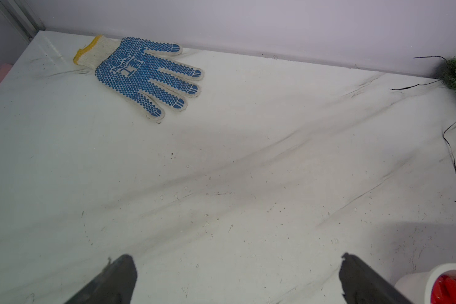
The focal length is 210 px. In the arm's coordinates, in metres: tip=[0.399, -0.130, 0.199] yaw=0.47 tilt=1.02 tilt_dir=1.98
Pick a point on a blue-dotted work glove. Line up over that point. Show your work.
Blue-dotted work glove: at (142, 75)
Going straight down, the gripper lands at: (225, 277)
Gap right in the picture ≈ -0.159 m
Gap up in the picture ≈ 0.288 m
Picture right, in the arm's axes = (cos(yaw), sin(yaw)) = (cos(0.47), sin(0.47)) = (0.892, 0.453)
Picture up, in the arm's axes = (-sin(yaw), cos(yaw)) = (-0.453, 0.892)
Move = gap right × picture right + gap up × picture up = -0.159 × (0.892, 0.453) + 0.288 × (-0.453, 0.892) = (-0.272, 0.185) m
New position = tip + move = (0.399, -0.130) + (-0.272, 0.185) = (0.127, 0.055) m
Length of the move = √((-0.272)² + 0.185²) = 0.329 m
Lined up before the move (within 0.02 m)? 0.329 ≥ 0.02, so no
